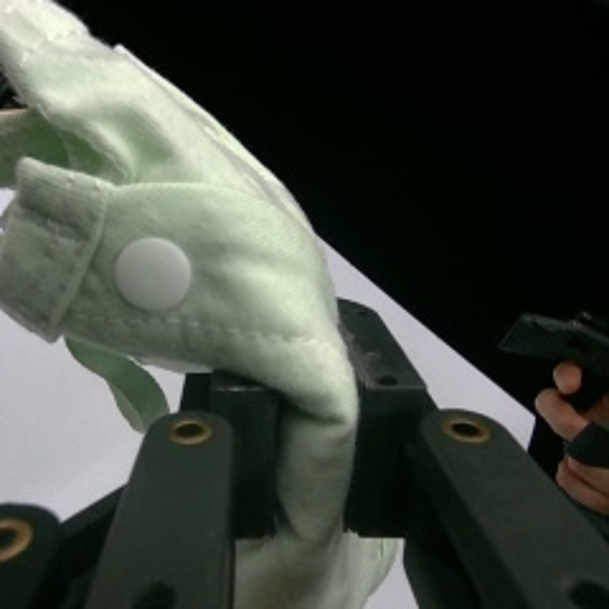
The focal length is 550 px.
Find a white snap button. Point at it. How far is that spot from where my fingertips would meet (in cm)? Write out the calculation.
Where the fingertips would meet: at (295, 341), depth ≈ 11.4 cm
White snap button: at (150, 272), depth ≈ 8.0 cm
Ahead = object depth − fingertip depth = 8.0 − 11.4 = -3.4 cm
Right of the fingertips ≈ -2.4 cm
Down from the fingertips ≈ -1.2 cm
Distance = √(ahead² + right² + down²) = √((-3.4)² + (-2.4)² + (-1.2)²) = 4.3 cm
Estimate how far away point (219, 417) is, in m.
0.07
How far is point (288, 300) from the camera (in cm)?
8.2
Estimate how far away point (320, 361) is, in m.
0.08
